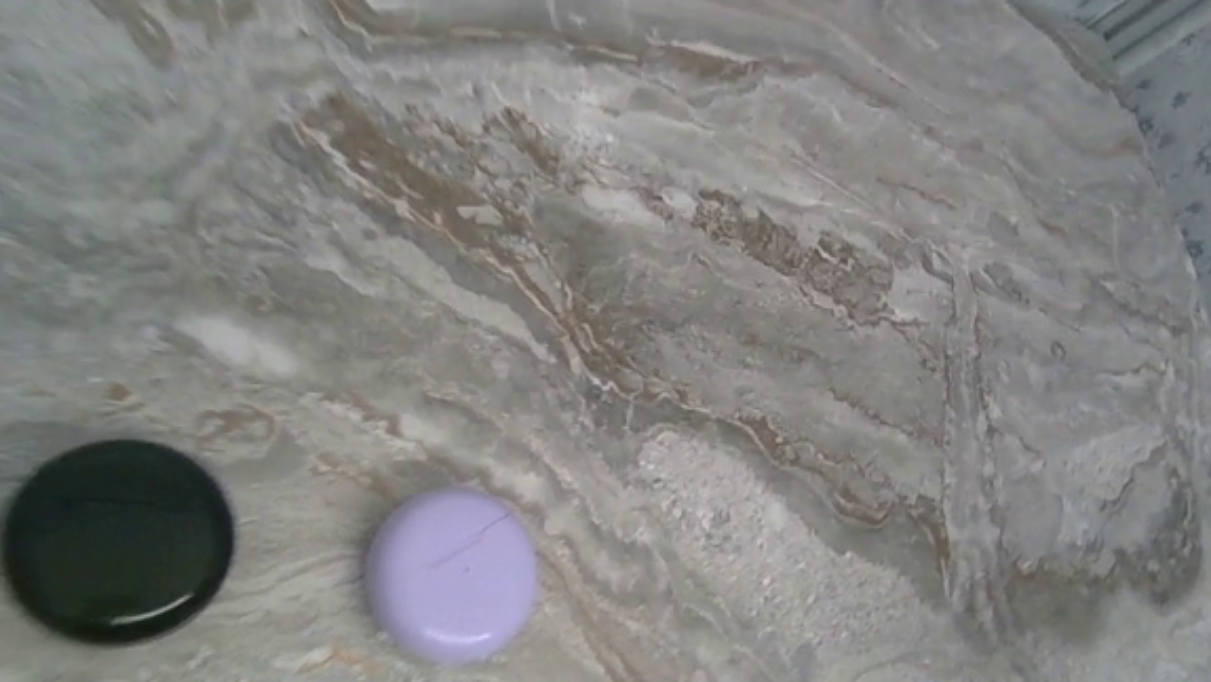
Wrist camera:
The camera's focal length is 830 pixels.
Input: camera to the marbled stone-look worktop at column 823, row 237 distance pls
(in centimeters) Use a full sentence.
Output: The marbled stone-look worktop at column 823, row 237 has a depth from the camera of 39.2 cm.
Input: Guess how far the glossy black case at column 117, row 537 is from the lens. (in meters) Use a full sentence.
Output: Relative to the camera, the glossy black case at column 117, row 537 sits at a depth of 0.191 m.
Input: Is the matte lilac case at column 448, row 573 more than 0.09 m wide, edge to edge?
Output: nope
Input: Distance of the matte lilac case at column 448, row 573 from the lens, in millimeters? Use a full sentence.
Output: Relative to the camera, the matte lilac case at column 448, row 573 sits at a depth of 230 mm.
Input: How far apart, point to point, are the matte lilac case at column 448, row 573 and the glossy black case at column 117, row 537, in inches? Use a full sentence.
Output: In the real scene, the matte lilac case at column 448, row 573 and the glossy black case at column 117, row 537 are separated by 3.2 in, point to point.
